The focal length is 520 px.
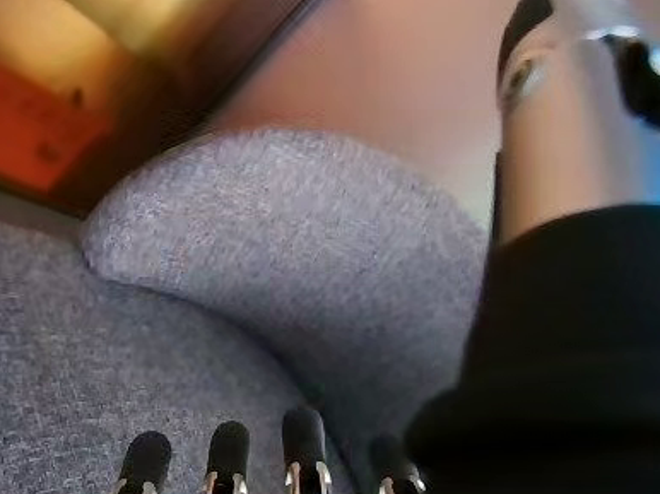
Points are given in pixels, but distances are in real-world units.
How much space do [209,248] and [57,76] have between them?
2.127 feet

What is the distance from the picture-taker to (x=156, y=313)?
610 millimetres

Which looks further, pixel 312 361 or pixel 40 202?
pixel 40 202

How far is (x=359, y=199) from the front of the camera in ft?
2.504

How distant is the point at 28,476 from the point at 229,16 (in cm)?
104.5

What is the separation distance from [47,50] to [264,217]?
2.124 feet

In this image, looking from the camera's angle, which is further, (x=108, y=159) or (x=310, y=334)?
(x=108, y=159)

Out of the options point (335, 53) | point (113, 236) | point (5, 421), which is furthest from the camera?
point (335, 53)

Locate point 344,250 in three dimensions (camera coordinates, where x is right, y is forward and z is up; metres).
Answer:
(0.020, 0.777, -0.007)

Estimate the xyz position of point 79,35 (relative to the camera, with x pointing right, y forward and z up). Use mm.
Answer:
(-476, 1013, 400)

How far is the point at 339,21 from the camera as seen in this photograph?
1.168m

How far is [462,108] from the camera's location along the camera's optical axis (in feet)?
3.351

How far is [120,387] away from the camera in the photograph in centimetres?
47.0

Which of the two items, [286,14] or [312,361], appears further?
[286,14]

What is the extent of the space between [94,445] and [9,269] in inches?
7.54

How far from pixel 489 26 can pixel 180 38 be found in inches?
23.67

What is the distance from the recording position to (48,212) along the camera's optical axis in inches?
48.22

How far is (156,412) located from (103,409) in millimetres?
63

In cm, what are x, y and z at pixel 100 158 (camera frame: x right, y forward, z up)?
(-54.3, 123.1, 21.0)

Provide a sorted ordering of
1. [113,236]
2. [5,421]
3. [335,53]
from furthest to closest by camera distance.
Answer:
[335,53], [113,236], [5,421]

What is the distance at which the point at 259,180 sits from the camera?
64.5cm

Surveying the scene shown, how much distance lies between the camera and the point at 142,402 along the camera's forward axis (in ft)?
1.578

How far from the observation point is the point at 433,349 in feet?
2.628
